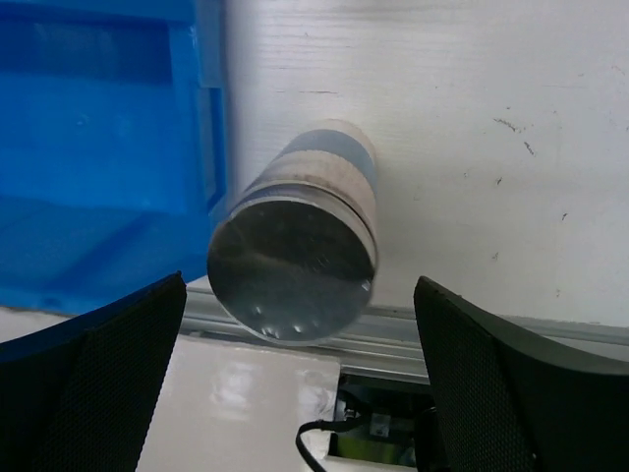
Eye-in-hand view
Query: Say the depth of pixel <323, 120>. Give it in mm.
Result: The distance between the camera and pixel <323, 120> comes out to 249 millimeters.
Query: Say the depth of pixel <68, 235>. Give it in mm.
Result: The distance between the camera and pixel <68, 235> comes out to 255 millimeters.
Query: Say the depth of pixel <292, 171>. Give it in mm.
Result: The distance between the camera and pixel <292, 171> comes out to 139 millimeters.
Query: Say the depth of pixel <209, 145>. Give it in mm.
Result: The distance between the camera and pixel <209, 145> comes out to 223 millimeters.
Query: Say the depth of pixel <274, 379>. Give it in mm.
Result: The distance between the camera and pixel <274, 379> comes out to 346 millimeters.
